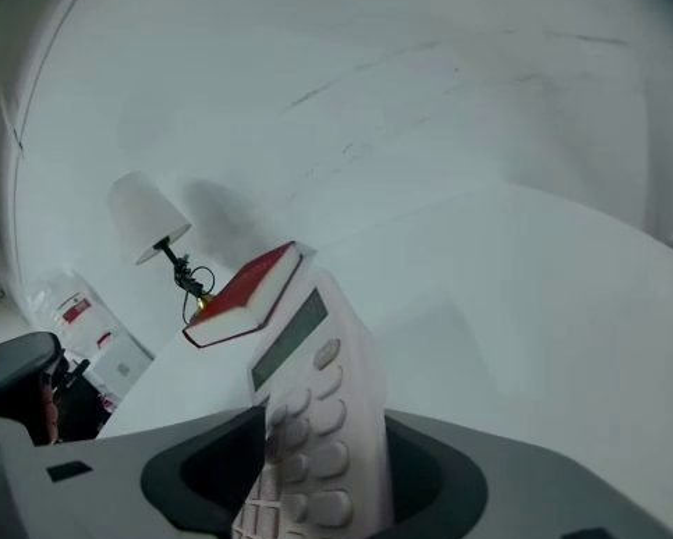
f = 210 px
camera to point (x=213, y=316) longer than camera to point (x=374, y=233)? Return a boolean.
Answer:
False
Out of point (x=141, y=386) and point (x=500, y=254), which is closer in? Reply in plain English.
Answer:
Of point (x=500, y=254) and point (x=141, y=386), the one nearer the lens is point (x=500, y=254).
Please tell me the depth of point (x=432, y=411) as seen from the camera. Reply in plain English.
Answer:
The distance from the camera to point (x=432, y=411) comes out to 5.2 inches.
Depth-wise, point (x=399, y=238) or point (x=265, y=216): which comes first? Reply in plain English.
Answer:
Comparing point (x=399, y=238) with point (x=265, y=216), the nearer to the camera is point (x=399, y=238).
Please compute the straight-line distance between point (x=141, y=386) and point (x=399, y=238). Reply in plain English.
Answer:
The actual distance between point (x=141, y=386) and point (x=399, y=238) is close to 24.9 inches.
